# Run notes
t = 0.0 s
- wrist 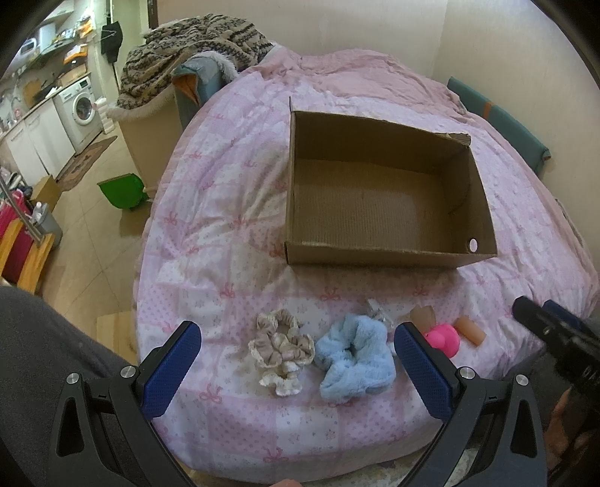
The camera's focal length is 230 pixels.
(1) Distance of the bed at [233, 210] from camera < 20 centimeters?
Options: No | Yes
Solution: No
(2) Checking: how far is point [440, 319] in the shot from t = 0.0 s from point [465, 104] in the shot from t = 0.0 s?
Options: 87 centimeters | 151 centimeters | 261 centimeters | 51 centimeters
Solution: 151 centimeters
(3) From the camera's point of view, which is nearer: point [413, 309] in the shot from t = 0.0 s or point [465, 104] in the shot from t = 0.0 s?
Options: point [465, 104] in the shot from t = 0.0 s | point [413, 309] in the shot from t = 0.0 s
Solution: point [413, 309] in the shot from t = 0.0 s
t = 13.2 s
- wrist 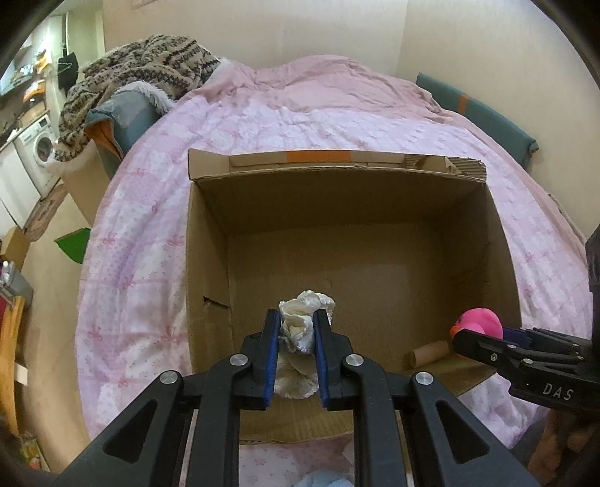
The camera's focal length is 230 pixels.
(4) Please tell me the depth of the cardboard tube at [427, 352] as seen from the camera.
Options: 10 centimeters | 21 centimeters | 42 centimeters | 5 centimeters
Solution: 21 centimeters
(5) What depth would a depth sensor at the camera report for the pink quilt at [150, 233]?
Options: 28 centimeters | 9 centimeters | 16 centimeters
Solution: 28 centimeters
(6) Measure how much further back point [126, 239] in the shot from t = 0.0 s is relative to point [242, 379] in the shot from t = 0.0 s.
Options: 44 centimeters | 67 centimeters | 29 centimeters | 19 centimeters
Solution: 67 centimeters
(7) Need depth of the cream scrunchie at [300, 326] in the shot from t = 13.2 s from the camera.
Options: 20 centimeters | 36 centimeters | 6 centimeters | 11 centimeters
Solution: 11 centimeters
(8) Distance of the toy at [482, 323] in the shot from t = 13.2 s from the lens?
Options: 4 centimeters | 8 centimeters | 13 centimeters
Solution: 13 centimeters
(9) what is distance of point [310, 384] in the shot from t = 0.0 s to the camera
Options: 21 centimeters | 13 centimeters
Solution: 21 centimeters
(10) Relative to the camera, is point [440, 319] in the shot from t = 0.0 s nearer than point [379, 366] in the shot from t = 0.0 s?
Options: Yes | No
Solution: No
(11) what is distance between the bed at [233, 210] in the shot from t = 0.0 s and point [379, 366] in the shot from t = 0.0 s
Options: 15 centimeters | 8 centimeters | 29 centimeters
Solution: 29 centimeters
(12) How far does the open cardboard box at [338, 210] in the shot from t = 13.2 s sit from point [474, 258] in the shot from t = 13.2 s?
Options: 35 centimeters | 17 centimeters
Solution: 17 centimeters
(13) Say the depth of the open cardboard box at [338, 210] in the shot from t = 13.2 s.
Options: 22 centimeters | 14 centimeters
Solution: 22 centimeters
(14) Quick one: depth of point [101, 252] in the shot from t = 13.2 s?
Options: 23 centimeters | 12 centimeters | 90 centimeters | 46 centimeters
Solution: 23 centimeters
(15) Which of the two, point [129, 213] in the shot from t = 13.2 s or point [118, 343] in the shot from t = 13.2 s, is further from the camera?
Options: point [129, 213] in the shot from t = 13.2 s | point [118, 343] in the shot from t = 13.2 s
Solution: point [129, 213] in the shot from t = 13.2 s
